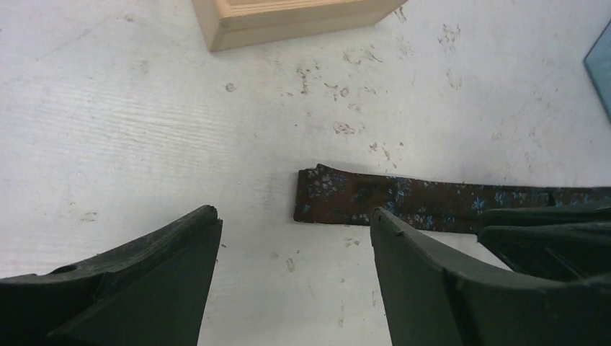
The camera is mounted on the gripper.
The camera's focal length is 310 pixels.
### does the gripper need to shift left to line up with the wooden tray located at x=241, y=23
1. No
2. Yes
2

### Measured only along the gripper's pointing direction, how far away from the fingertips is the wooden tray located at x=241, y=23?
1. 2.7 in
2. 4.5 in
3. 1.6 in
2

